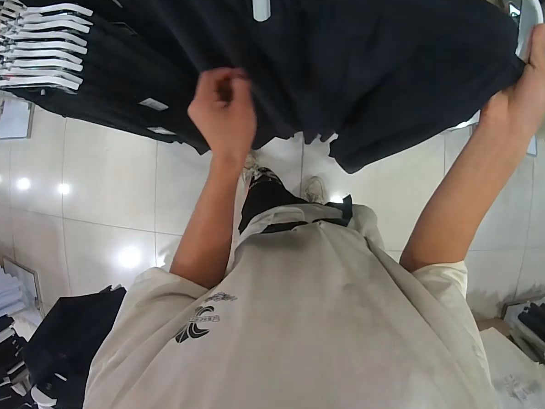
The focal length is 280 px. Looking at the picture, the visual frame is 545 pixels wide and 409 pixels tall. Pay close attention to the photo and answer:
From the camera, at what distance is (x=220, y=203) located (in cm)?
35.6

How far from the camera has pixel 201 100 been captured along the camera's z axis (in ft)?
0.966

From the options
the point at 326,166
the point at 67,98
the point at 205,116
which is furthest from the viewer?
the point at 326,166

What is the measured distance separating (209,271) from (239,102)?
0.230 meters

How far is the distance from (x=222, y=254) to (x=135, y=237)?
1.367 meters

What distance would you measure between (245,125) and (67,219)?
6.108 ft

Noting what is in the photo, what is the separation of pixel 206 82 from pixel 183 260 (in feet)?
0.788

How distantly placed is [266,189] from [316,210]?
0.993ft

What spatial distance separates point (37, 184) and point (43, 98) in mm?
1727

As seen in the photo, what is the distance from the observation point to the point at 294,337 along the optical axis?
0.231 m

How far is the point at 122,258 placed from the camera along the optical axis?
1552 mm

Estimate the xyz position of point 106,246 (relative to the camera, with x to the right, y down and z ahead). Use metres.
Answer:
(-1.033, 0.276, 1.536)

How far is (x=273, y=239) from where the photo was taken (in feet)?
1.375

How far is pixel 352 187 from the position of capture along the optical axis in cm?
148.6

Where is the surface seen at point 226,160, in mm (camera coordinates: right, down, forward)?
(-56, -53, 336)

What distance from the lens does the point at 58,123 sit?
1498 millimetres

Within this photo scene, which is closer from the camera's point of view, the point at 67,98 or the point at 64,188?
the point at 67,98

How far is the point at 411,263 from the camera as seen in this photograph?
0.368 metres

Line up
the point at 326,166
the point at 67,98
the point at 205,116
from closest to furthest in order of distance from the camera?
1. the point at 205,116
2. the point at 67,98
3. the point at 326,166

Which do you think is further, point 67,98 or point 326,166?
point 326,166

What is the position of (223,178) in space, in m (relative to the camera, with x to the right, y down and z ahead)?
(-0.061, -0.033, 0.345)

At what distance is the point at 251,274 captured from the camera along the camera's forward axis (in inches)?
13.07
